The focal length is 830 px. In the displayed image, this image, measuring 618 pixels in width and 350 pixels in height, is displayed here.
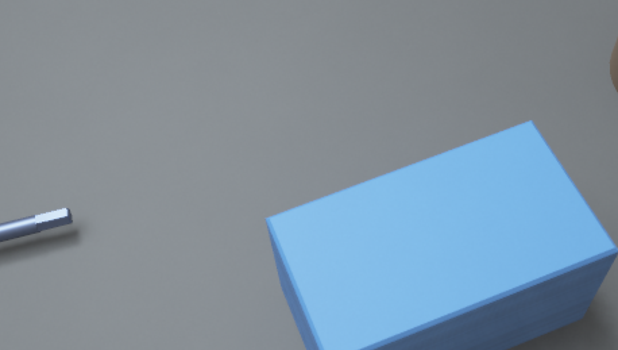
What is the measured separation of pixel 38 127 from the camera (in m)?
0.280

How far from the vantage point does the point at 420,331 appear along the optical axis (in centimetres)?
18.9

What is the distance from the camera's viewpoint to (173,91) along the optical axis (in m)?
0.284

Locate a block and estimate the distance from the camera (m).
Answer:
[437,265], 0.195 m

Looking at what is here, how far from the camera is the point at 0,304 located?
246 millimetres

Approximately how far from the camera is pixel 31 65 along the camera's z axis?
0.968 ft

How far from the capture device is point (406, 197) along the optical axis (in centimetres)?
20.6

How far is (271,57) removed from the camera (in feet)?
0.950

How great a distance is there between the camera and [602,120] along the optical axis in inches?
10.47
